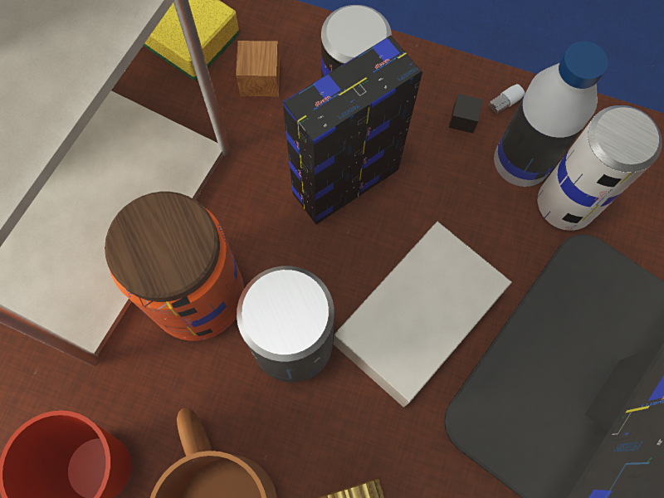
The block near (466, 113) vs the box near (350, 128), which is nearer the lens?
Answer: The box
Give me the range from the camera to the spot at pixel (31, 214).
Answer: 60.8 centimeters
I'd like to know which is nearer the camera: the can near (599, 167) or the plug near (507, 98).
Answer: The can
